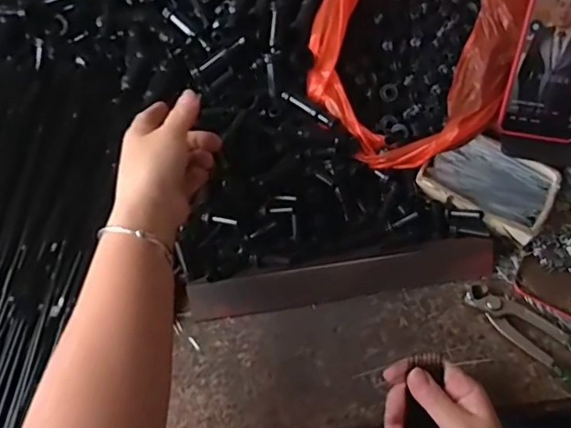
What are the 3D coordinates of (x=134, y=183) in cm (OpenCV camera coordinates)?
(-10.9, -2.3, 40.1)

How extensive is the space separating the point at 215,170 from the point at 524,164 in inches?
12.33

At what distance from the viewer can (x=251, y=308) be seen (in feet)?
1.652

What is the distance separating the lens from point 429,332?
487 mm

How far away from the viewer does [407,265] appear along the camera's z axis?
67.0 centimetres

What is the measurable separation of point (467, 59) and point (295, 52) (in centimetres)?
17.4

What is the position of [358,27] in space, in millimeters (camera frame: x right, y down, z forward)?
(79, -202, 562)

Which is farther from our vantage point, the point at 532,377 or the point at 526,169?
the point at 526,169

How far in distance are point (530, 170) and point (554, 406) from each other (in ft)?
0.736

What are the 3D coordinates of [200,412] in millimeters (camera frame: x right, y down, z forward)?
(-70, 167, 471)

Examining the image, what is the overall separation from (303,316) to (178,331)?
114 millimetres

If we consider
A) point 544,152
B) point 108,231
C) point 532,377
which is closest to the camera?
point 108,231

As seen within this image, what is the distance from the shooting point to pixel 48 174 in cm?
52.2

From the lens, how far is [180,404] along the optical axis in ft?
1.553

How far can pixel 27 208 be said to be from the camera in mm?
508

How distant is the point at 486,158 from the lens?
54.2 centimetres

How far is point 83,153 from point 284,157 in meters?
0.193

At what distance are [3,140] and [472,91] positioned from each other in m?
0.452

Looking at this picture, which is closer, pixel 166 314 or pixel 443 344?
pixel 166 314

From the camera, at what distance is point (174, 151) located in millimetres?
416

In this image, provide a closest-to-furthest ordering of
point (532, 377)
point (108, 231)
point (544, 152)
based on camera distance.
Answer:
point (108, 231), point (532, 377), point (544, 152)

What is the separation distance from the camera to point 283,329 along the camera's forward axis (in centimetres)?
49.9

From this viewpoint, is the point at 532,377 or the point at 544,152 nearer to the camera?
the point at 532,377
